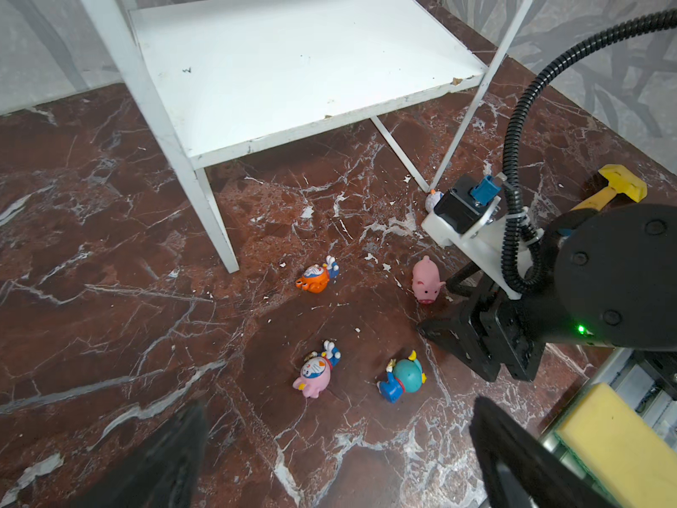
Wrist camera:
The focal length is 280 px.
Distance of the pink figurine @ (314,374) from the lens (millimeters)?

268 millimeters

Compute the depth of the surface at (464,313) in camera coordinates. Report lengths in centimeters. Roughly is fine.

23 centimeters

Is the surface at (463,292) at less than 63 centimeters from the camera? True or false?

true

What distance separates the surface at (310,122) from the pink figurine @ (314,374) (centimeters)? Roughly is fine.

21 centimeters

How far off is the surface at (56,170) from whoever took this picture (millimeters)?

382 millimeters

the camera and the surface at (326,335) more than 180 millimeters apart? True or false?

true

